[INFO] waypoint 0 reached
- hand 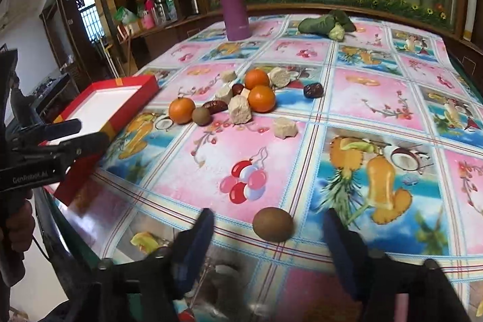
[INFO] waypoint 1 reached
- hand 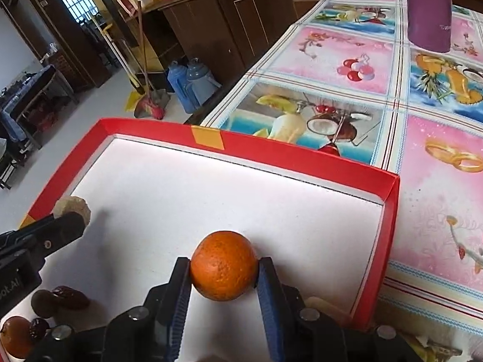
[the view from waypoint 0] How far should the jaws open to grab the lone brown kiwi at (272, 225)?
around 29 millimetres

